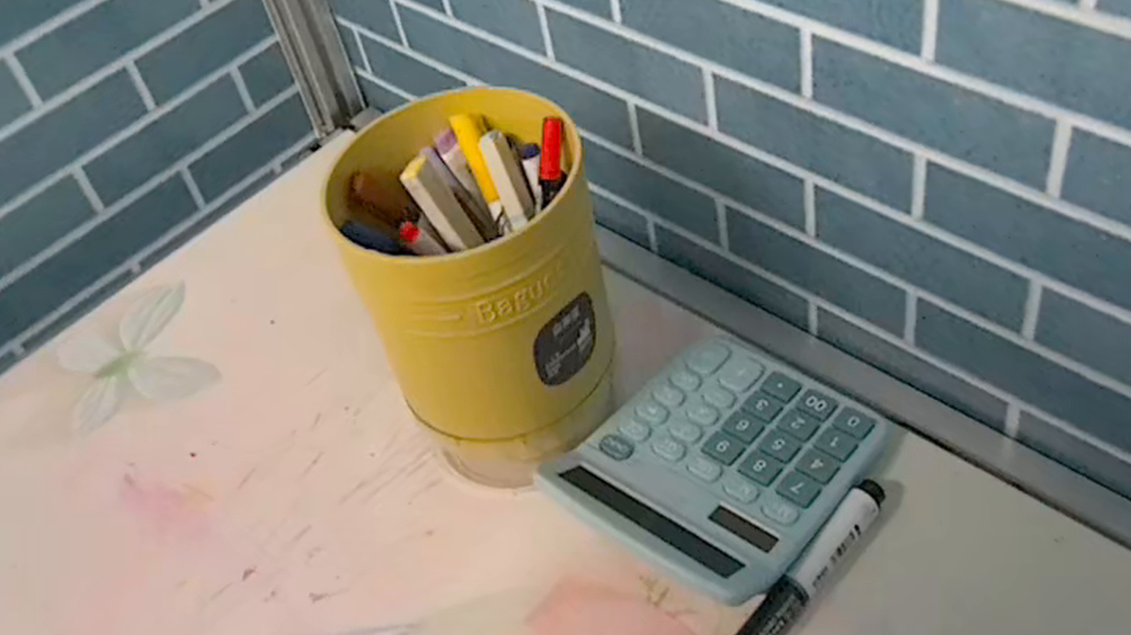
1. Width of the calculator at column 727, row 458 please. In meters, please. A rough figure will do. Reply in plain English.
To grasp the calculator at column 727, row 458, the gripper must open about 0.12 m.
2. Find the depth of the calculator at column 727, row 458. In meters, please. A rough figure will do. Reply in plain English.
The depth of the calculator at column 727, row 458 is 0.52 m.
